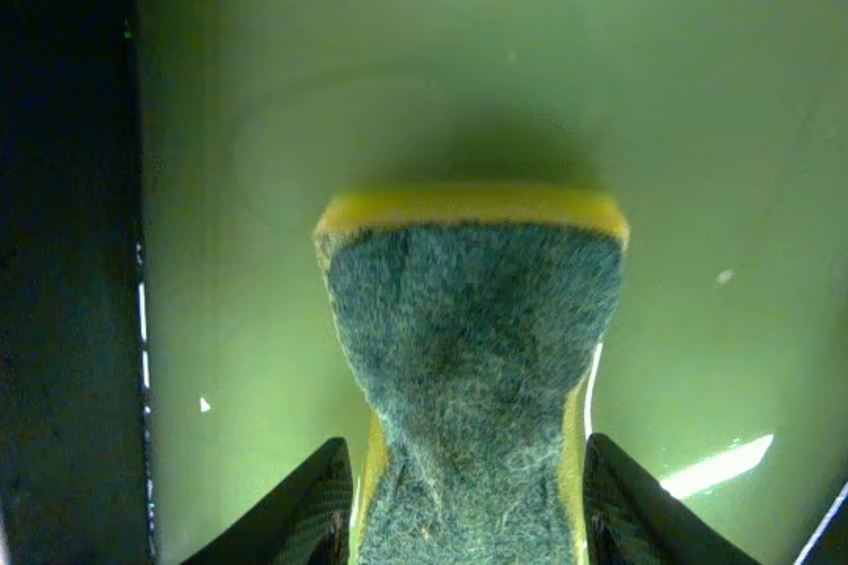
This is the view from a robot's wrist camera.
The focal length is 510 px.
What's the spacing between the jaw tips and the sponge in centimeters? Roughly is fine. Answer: about 4 centimetres
